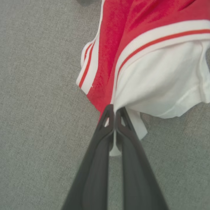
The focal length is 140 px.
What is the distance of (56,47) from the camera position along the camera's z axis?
188mm

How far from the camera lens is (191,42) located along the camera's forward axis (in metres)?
0.10

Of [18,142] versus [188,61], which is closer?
[188,61]

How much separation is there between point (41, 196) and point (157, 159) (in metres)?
0.16

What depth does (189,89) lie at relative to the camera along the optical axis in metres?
0.12

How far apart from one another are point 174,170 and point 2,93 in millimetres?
251

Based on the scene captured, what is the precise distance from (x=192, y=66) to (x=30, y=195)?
0.24 metres

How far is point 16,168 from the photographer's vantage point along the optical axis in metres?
0.20

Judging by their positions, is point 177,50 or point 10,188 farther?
point 10,188

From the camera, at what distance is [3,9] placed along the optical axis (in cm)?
22.6

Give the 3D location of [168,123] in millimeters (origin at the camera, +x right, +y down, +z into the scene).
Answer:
(70, 20, 157)

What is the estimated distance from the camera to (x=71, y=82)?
0.18 metres

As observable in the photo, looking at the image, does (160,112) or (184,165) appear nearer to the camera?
(160,112)

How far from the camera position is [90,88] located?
0.15 meters

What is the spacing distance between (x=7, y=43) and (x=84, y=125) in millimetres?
177

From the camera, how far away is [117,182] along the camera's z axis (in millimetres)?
167

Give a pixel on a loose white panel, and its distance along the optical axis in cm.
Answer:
(166,84), 11.4 cm

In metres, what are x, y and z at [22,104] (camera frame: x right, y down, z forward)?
(-0.115, -0.001, 0.199)
